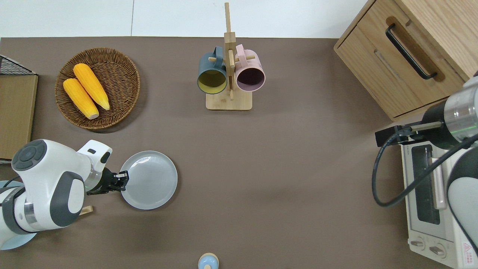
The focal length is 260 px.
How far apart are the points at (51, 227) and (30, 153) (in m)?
0.15
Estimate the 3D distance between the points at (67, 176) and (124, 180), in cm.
23.1
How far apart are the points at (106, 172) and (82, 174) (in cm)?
9.7
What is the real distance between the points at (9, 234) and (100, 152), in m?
0.23
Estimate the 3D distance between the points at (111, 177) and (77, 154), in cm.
14.7
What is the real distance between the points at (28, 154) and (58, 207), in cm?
11.6
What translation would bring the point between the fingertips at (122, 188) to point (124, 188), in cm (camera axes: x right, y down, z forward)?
1.0, -0.1, -0.9
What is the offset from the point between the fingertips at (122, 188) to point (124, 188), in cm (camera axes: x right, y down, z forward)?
0.9, -0.1, -1.0
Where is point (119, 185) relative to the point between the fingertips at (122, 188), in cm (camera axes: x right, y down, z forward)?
1.2, -1.9, -4.7
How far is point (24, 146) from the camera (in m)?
0.51
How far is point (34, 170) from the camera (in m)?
0.48
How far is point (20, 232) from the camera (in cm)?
50.6
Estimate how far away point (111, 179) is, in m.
0.70
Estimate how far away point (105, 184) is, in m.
0.68
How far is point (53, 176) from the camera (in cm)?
50.5
